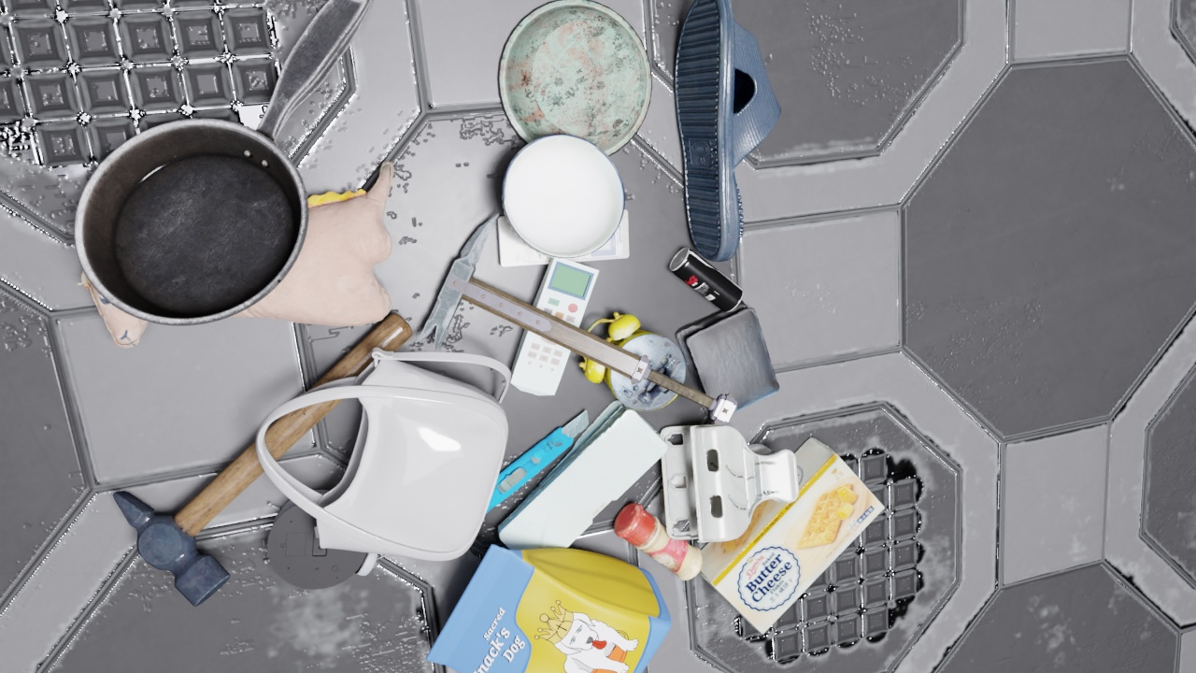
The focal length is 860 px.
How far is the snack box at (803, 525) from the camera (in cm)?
99.3
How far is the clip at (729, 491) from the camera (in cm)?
92.3
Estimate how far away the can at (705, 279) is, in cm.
91.4
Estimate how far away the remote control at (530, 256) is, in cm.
87.3
